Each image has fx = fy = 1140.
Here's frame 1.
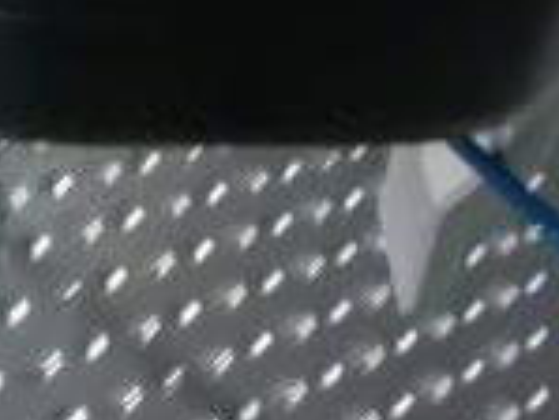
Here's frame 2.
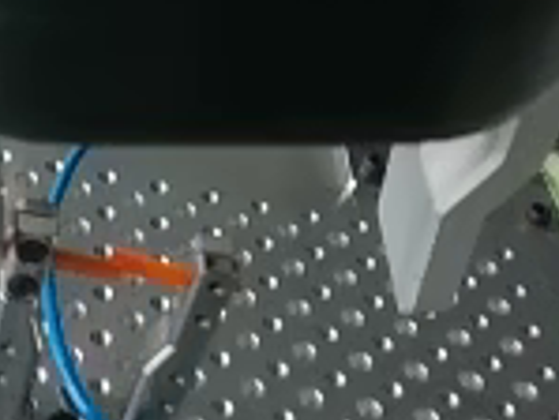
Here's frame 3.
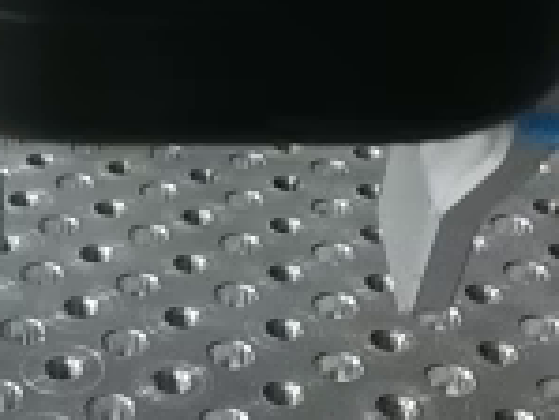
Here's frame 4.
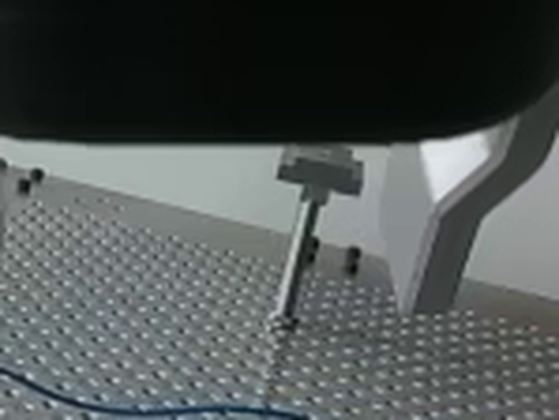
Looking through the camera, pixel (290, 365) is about 63.5 cm away.
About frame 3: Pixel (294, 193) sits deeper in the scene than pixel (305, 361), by 5.7 cm.
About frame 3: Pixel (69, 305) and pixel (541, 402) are 9.0 cm apart.
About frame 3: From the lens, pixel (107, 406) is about 19.7 cm away.
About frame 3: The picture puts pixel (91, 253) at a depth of 24.2 cm.
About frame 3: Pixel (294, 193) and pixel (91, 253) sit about 5.5 cm from each other.
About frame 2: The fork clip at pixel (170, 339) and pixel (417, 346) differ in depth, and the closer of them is the fork clip at pixel (170, 339).
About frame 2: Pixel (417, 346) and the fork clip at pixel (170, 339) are 25.1 cm apart.
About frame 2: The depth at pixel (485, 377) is 40.8 cm.
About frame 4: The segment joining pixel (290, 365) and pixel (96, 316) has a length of 11.2 cm.
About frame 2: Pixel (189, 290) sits 16.0 cm from the camera.
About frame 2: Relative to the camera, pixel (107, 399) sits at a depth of 34.3 cm.
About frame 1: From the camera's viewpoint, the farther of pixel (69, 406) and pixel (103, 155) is pixel (103, 155).
